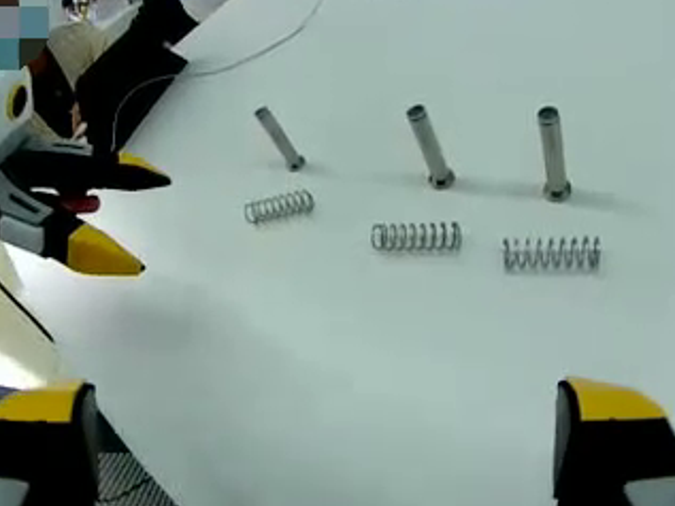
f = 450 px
Query: How far is the surface at 250,464 from where the picture was taken?
Result: The scene depth at the surface at 250,464 is 8in.
Query: From the camera, how far is the surface at 554,290?
Result: Seen from the camera, the surface at 554,290 lies at a depth of 8in.
Query: Checking: how far is the surface at 448,145 from my camera right now?
Result: The range from the camera to the surface at 448,145 is 12in.
